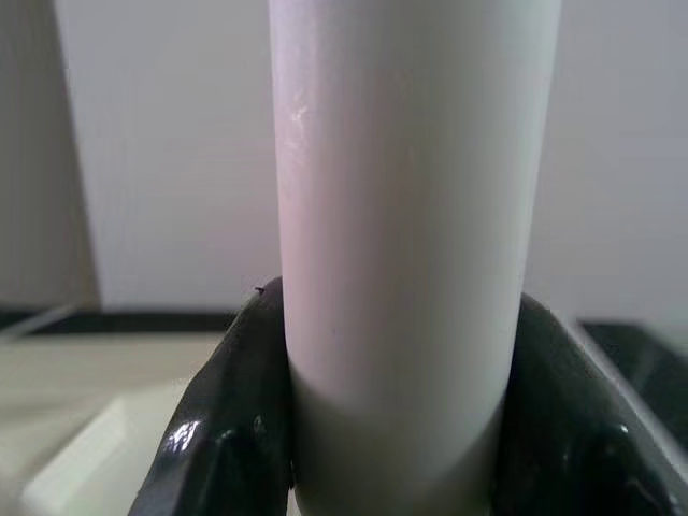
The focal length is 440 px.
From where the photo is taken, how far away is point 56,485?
28.4 centimetres

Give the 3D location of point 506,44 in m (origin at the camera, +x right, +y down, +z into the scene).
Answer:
(0.020, -0.025, 0.052)

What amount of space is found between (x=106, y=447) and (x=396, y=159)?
14.26 inches

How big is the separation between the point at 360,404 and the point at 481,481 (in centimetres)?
2.4

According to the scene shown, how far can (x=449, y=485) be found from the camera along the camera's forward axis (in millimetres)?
63

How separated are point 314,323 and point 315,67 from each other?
0.110ft

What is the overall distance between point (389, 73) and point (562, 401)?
47 mm

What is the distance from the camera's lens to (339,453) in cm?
6.3

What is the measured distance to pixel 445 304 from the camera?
0.183ft

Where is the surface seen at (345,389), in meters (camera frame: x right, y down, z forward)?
(0.000, 0.019, 0.059)

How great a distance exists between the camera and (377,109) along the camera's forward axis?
0.053m

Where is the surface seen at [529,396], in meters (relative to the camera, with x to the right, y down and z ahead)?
(0.026, 0.020, 0.061)

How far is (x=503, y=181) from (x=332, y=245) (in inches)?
0.93

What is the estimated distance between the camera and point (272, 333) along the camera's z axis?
6.8cm

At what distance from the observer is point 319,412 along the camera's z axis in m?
0.063

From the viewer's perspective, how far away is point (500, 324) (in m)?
0.060

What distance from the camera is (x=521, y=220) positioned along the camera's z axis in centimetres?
5.9

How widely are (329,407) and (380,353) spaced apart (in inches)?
0.48
